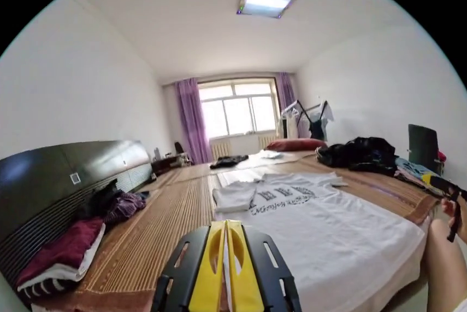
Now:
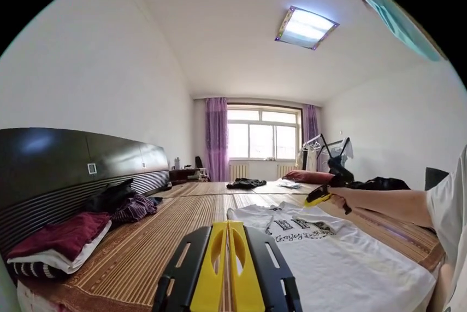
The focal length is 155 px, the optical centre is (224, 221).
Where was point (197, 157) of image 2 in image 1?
[176, 143]
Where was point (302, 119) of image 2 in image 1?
[276, 87]
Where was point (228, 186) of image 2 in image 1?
[211, 167]
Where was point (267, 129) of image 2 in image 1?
[242, 102]
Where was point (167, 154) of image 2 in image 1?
[145, 146]
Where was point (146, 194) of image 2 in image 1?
[133, 191]
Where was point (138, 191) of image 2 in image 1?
[124, 190]
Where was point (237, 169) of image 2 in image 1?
[218, 148]
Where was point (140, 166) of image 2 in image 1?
[121, 164]
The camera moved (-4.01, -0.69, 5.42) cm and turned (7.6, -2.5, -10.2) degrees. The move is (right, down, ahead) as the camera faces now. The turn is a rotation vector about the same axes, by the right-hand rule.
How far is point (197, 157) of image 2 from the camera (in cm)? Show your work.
Match in image 1: (176, 143)
Lens distortion: too large to triangulate
Depth by eye: about 641.4 cm
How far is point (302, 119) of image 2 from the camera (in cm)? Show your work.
Match in image 1: (276, 87)
Lens distortion: too large to triangulate
Depth by eye: about 594.5 cm
